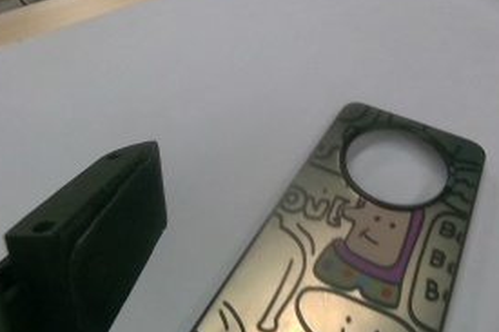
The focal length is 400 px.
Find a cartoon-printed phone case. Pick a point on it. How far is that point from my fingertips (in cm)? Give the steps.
Where the fingertips would meet: pixel (333, 158), depth ≈ 11.4 cm
Cartoon-printed phone case: pixel (340, 282), depth ≈ 15.1 cm
Forward = object depth − fingertip depth = 15.1 − 11.4 = 3.7 cm
Right of the fingertips ≈ 0.6 cm
Down from the fingertips ≈ 5.0 cm
Straight-line distance = √(forward² + right² + down²) = √(3.7² + 0.6² + 5.0²) = 6.2 cm
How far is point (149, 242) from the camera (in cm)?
8.6
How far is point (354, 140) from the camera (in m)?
0.206
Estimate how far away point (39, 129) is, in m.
0.223
